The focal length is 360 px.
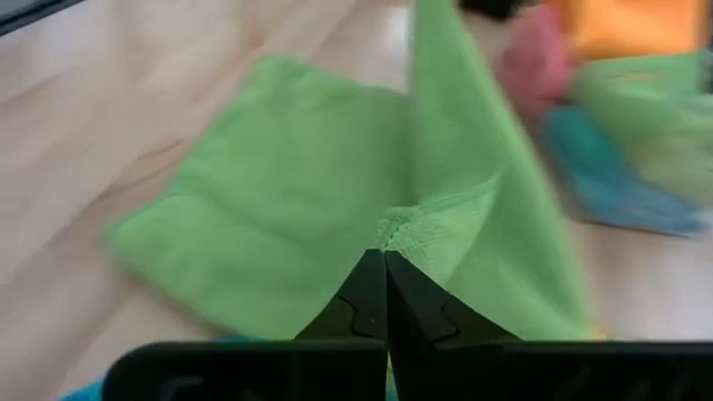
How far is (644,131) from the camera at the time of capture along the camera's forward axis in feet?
0.722

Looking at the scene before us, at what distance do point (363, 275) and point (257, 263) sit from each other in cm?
11.6

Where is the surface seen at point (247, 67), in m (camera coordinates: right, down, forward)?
(-0.087, -0.112, 0.298)

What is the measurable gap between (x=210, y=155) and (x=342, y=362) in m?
0.220

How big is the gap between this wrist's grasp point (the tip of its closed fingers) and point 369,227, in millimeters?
112

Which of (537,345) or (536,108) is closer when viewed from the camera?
(537,345)

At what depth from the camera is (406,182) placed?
0.255 m

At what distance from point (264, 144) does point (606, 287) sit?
25.0cm

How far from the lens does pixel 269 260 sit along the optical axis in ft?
0.628

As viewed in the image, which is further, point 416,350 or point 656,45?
point 656,45

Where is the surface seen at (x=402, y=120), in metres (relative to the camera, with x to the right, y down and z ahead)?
(0.041, -0.067, 0.296)

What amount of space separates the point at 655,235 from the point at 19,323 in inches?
15.64

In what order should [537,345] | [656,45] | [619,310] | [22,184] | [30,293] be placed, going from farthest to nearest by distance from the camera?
[656,45] → [619,310] → [22,184] → [30,293] → [537,345]

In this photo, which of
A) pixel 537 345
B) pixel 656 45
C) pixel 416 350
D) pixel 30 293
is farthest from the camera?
pixel 656 45

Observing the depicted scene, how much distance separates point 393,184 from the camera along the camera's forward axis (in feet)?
0.824

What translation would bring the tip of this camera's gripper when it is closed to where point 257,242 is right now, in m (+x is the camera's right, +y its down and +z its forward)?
(-0.062, 0.003, 0.088)

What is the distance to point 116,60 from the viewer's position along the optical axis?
0.269m

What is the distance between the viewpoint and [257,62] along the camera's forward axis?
304 millimetres

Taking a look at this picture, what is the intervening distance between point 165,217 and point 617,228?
0.315 m

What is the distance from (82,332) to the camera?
0.156m

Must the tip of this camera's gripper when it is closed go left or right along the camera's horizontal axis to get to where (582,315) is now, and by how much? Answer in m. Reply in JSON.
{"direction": "right", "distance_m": 0.109}

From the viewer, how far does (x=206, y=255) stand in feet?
0.609

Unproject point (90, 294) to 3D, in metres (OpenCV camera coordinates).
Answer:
(-0.121, 0.043, 0.166)

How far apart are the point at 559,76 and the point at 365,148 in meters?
0.158

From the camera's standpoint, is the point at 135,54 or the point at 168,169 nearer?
the point at 168,169

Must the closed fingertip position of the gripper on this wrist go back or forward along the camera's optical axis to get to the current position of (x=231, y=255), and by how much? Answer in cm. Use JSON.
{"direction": "forward", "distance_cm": 7.9}

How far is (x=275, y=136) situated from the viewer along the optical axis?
0.254 meters
